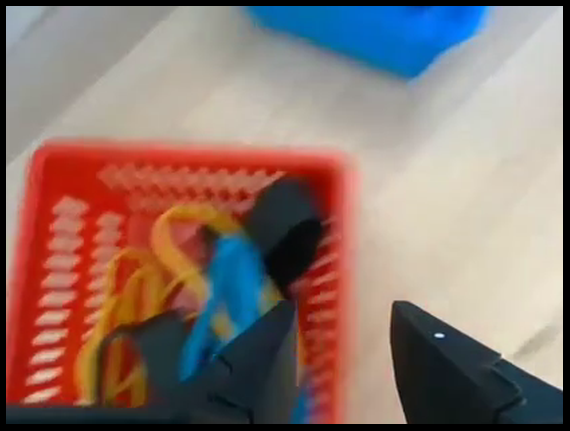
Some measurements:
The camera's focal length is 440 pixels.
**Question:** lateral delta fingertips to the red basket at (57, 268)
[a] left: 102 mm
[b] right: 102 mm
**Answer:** a

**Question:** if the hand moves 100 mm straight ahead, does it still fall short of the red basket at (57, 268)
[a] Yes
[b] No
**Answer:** b

